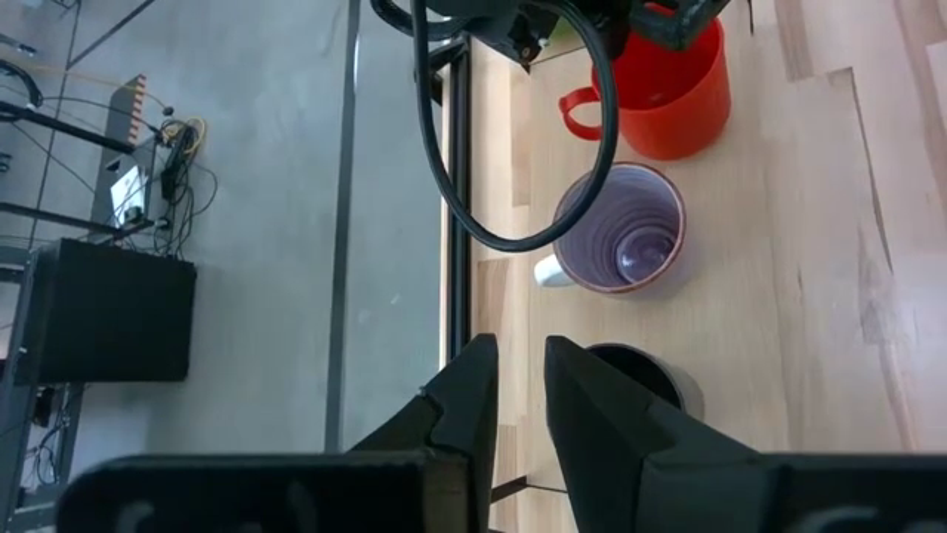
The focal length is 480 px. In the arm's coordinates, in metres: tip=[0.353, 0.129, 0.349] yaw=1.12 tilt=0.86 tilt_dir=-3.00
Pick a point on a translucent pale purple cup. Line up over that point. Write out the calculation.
Translucent pale purple cup: pixel (619, 249)
Going straight down, the gripper lands at: (721, 411)
Offset right in the image ≈ -0.053 m
Offset up in the image ≈ 0.128 m
Image right, in the arm's axes = (cos(yaw), sin(yaw)) = (cos(1.12), sin(1.12)) = (0.436, 0.900)
Image up, in the arm's axes = (-sin(yaw), cos(yaw)) = (-0.900, 0.436)
Move = offset right * image right + offset up * image up = -0.053 * (0.436, 0.900) + 0.128 * (-0.900, 0.436) = (-0.138, 0.008) m
New position = tip + move = (0.353, 0.129) + (-0.138, 0.008) = (0.215, 0.137) m
Distance to move = sqrt((-0.138)^2 + 0.008^2) = 0.138 m
Already lined up (within 0.02 m)? 0.138 >= 0.02, so no
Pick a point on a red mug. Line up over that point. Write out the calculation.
Red mug: pixel (672, 83)
Going straight down, the gripper lands at: (721, 411)
Offset right in the image ≈ 0.012 m, after correcting for the viewing angle (in raw pixels, the point is left of the landing spot)
Offset up in the image ≈ 0.238 m
Image right, in the arm's axes = (cos(yaw), sin(yaw)) = (cos(1.12), sin(1.12)) = (0.436, 0.900)
Image up, in the arm's axes = (-sin(yaw), cos(yaw)) = (-0.900, 0.436)
Move = offset right * image right + offset up * image up = 0.012 * (0.436, 0.900) + 0.238 * (-0.900, 0.436) = (-0.209, 0.115) m
New position = tip + move = (0.353, 0.129) + (-0.209, 0.115) = (0.144, 0.244) m
Distance to move = sqrt((-0.209)^2 + 0.115^2) = 0.239 m
Already lined up (within 0.02 m)? 0.239 >= 0.02, so no
